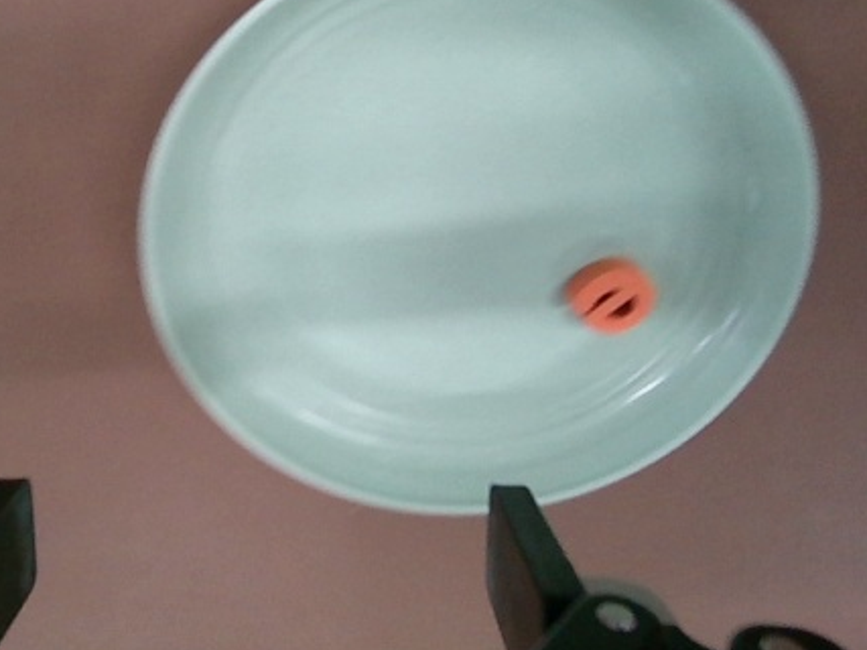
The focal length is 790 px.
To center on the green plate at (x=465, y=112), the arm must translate right.
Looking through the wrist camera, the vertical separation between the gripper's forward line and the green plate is 82 millimetres up.
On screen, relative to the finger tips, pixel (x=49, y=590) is lower.
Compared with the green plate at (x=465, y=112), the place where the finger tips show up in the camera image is lower.
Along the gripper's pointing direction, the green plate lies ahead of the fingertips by 83 millimetres.
